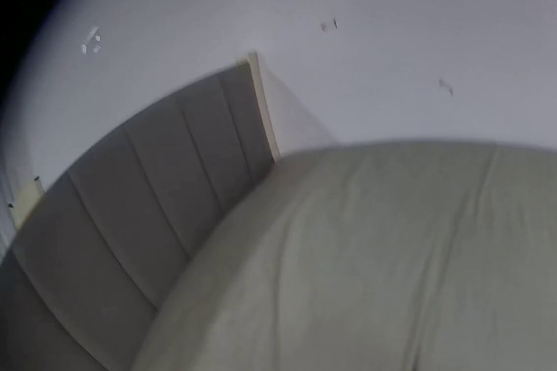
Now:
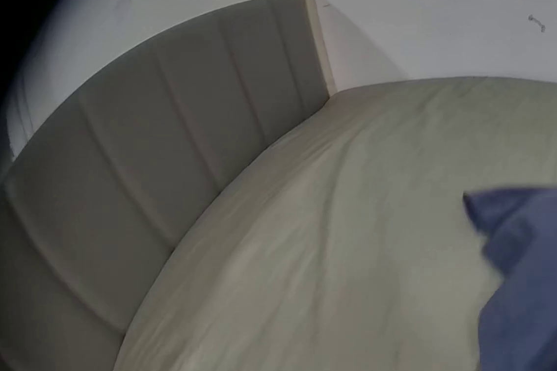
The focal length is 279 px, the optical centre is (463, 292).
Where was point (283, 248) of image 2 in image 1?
[250, 313]
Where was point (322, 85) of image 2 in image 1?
[267, 151]
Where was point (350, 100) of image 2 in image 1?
[291, 168]
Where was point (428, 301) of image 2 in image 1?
[341, 347]
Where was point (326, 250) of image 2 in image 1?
[278, 315]
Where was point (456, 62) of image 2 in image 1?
[379, 127]
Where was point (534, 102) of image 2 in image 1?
[436, 168]
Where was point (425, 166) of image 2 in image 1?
[342, 245]
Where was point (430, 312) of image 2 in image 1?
[342, 353]
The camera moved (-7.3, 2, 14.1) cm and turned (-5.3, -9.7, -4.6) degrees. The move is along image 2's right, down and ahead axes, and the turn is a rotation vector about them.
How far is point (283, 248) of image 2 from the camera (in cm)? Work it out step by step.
In image 1: (250, 313)
Lens distortion: too large to triangulate
Estimated depth ≈ 24.9 cm
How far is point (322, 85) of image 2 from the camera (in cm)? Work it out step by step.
In image 1: (267, 151)
Lens distortion: too large to triangulate
Estimated depth ≈ 56.9 cm
